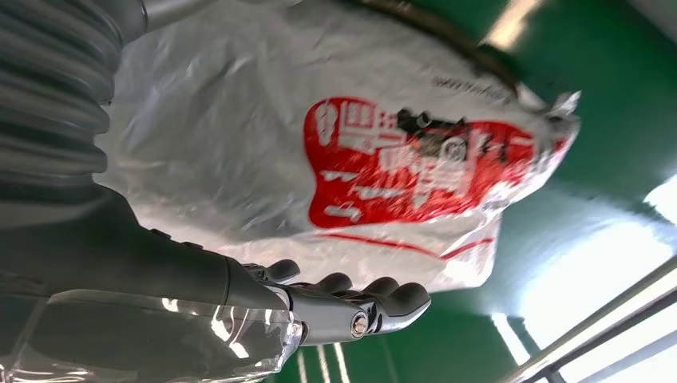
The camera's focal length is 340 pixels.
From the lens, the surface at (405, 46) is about 254 millimeters away.
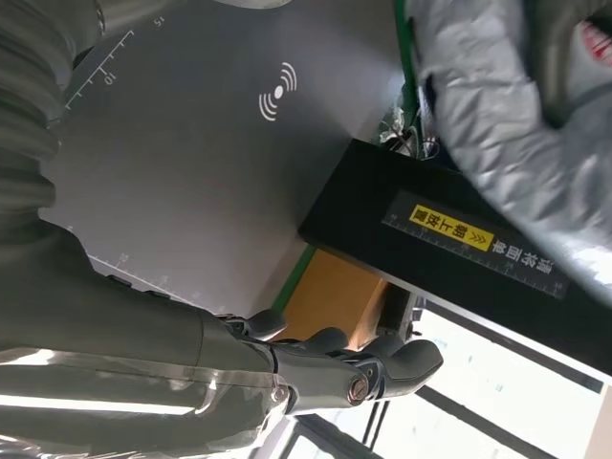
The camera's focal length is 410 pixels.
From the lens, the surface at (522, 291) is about 411 millimeters away.
